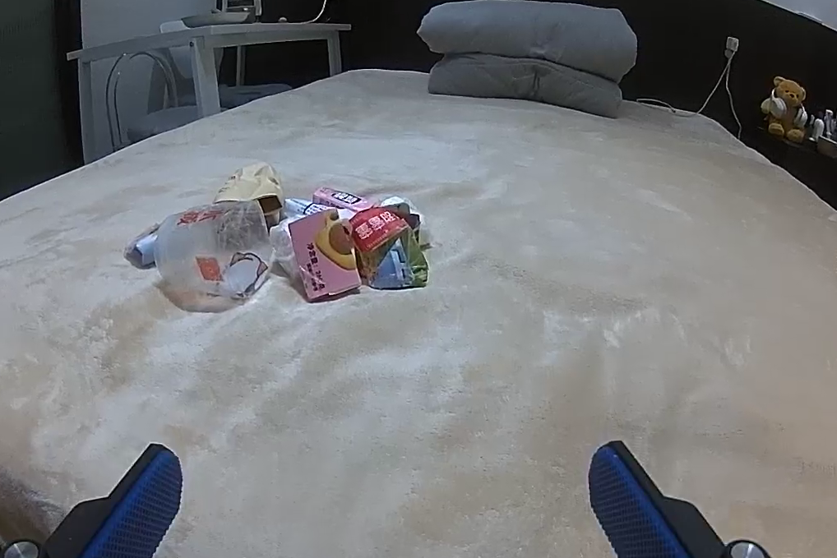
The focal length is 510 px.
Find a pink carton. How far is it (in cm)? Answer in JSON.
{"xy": [326, 253], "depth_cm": 36.6}
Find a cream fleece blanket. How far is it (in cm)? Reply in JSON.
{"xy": [385, 546], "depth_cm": 22.1}
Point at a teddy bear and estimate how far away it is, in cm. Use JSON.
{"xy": [787, 120], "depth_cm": 138.5}
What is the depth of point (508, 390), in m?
0.29
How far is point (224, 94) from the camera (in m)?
1.89
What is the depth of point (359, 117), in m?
1.05
